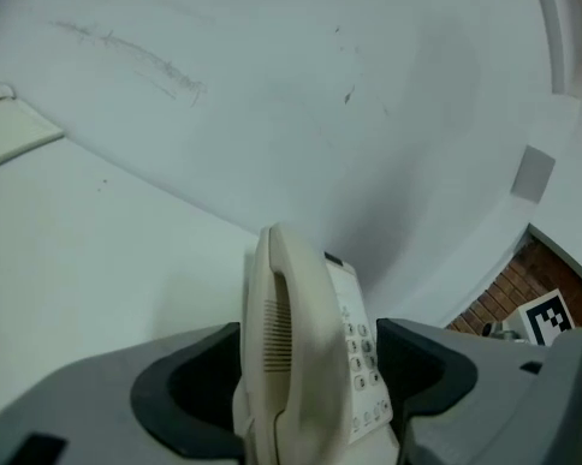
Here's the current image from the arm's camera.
**Question:** Give me the depth of pixel (304, 117). Round it.
**Answer:** 0.23m

**Question:** How far does the camera sit from pixel (245, 280)? Round it.
**Answer:** 0.22m

**Question:** What's the additional depth of pixel (457, 298) compared with pixel (309, 95)? Round it.
**Answer:** 0.35m

**Question:** Can you tell how far pixel (363, 73) is from the camera? Round it.
**Answer:** 0.20m

**Question:** how far away is pixel (154, 160) from the camera in this shot
Round it.
**Answer:** 0.22m

**Question:** If I'm looking through this camera, how far away is pixel (420, 269)? Round it.
**Answer:** 0.57m

**Question:** Compute the norm of the vector from pixel (309, 95) to pixel (154, 160). Round it.
**Answer:** 0.23m

**Question:** Distance between pixel (457, 298) and pixel (304, 117) please
Round it.
**Answer:** 0.89m

